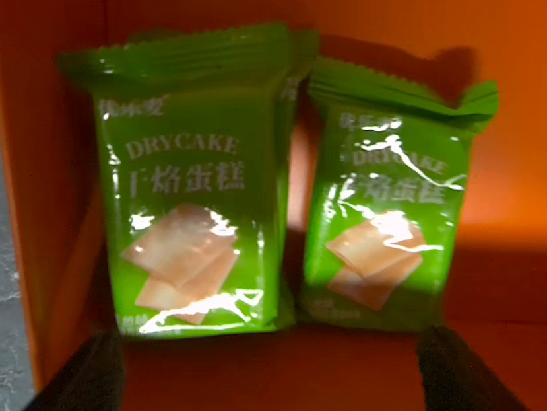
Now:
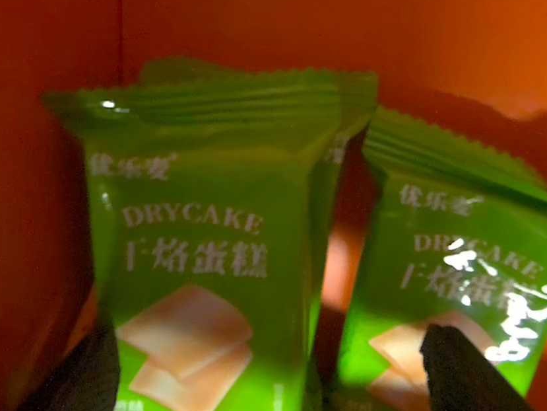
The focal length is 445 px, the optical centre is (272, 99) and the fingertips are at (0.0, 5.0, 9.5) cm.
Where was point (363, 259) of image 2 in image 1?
[316, 178]
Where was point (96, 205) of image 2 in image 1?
[102, 145]
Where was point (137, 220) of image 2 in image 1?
[138, 152]
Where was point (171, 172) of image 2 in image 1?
[165, 108]
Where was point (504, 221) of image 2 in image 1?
[417, 132]
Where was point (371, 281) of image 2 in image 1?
[323, 195]
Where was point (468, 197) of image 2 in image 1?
[389, 117]
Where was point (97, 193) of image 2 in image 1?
[104, 135]
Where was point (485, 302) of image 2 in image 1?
[410, 200]
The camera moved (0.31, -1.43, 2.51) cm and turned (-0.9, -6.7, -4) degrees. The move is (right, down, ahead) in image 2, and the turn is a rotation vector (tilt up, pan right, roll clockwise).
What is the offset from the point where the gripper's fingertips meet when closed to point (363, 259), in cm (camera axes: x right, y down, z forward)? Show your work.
Same point in image 1: (316, 178)
Lens distortion: small
Corrected for the turn = (316, 178) rotated by (0.9, 6.7, 4) degrees = (364, 177)
Disparity in y = 177 − 259 = -82 px
Pixels from centre = 177 − 99 = 78 px
Depth = (focal length × move down − pixels from centre × move ahead) / disparity = (445 × (-1.43) − 78 × 2.51) / (-82) = (-636.35 − 195.78) / (-82) = -832.13 / (-82) = 10.1 cm
Right of the camera ≈ 2.1 cm
Down from the camera ≈ 3.4 cm
Offset = (right, down, depth) − fingertips = (2.1, 3.4, 10.1) − (0.0, 5.0, 9.5) = (2.1, -1.6, 0.6) cm
Between the fingers? maybe
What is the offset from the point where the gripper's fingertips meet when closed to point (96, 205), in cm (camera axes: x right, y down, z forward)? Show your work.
Same point in image 1: (102, 145)
Lens distortion: small
Corrected for the turn = (102, 145) rotated by (0.9, 6.7, 4) degrees = (157, 127)
Disparity in y = 127 − 205 = -78 px
Pixels from centre = 127 − 99 = 28 px
Depth = (focal length × move down − pixels from centre × move ahead) / disparity = (445 × (-1.43) − 28 × 2.51) / (-78) = (-636.35 − 70.28) / (-78) = -706.63 / (-78) = 9.1 cm
Right of the camera ≈ -3.6 cm
Down from the camera ≈ 2.0 cm
Offset = (right, down, depth) − fingertips = (-3.6, 2.0, 9.1) − (0.0, 5.0, 9.5) = (-3.6, -3.0, -0.4) cm
Between the fingers? no
